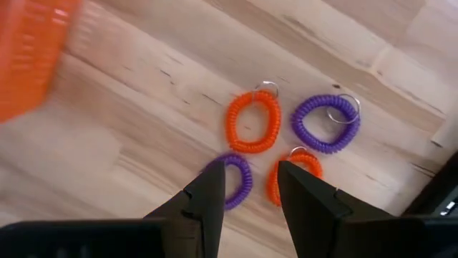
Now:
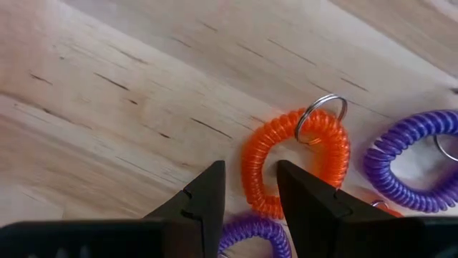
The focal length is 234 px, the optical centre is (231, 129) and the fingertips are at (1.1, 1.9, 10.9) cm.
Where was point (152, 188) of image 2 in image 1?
[176, 134]
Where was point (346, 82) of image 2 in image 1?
[279, 78]
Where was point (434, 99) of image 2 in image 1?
[324, 88]
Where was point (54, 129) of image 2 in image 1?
[127, 94]
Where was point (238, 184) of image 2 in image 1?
[223, 132]
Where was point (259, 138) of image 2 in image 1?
[234, 105]
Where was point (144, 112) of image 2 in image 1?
[177, 89]
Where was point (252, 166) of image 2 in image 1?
[230, 122]
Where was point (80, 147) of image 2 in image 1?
[140, 106]
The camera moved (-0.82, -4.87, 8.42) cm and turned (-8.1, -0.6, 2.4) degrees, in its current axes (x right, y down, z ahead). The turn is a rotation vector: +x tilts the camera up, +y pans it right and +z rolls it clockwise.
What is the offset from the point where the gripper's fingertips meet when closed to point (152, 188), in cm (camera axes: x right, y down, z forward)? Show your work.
Same point in image 1: (176, 134)
Lens distortion: small
Corrected for the turn = (176, 134) rotated by (8.1, 0.6, -2.4) degrees = (178, 103)
Shift in y = 103 − 188 = -85 px
Pixels from centre = 103 − 129 = -26 px
Depth = (focal length × move down − pixels from centre × move ahead) / shift = (234 × (-4.87) − (-26) × 8.42) / (-85) = (-1139.58 − (-218.92)) / (-85) = -920.66 / (-85) = 10.8 cm
Right of the camera = (x − centre x) × depth / focal length = (152 − 231) × 10.8 / 234 = -3.6 cm
Down from the camera = (y − centre y) × depth / focal length = (188 − 129) × 10.8 / 234 = 2.7 cm
From the fingertips = (right, down, depth) − fingertips = (-3.6, 2.7, 10.8) − (1.1, 1.9, 10.9) = (-4.7, 0.8, -0.1) cm
Between the fingers? maybe
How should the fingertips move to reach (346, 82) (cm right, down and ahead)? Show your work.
Same point in image 1: (279, 78)
Lens distortion: small
Corrected for the turn = (279, 78) rotated by (8.1, 0.6, -2.4) degrees = (281, 40)
Shift in x = 281 − 346 = -65 px
Pixels from centre = 281 − 231 = 50 px
Depth = (focal length × move right − pixels from centre × move ahead) / shift = (234 × (-0.82) − 50 × 8.42) / (-65) = (-191.88 − 421) / (-65) = -612.88 / (-65) = 9.4 cm
Right of the camera = (x − centre x) × depth / focal length = (346 − 231) × 9.4 / 234 = 4.6 cm
Down from the camera = (y − centre y) × depth / focal length = (82 − 129) × 9.4 / 234 = -1.9 cm
From the fingertips = (right, down, depth) − fingertips = (4.6, -1.9, 9.4) − (1.1, 1.9, 10.9) = (3.5, -3.8, -1.5) cm
Between the fingers? no
